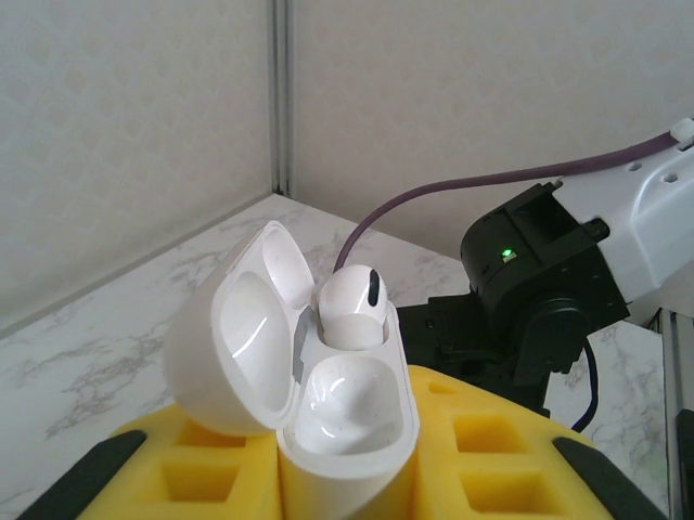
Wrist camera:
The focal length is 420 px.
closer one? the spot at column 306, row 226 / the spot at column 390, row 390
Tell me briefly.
Should be the spot at column 390, row 390.
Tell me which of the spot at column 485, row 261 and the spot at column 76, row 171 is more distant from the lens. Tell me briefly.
It's the spot at column 76, row 171.
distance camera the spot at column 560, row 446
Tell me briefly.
Approximately 5.8 cm.
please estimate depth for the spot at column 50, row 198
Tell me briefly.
Maybe 53.0 cm.
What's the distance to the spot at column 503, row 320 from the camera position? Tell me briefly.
Its depth is about 21.5 cm.
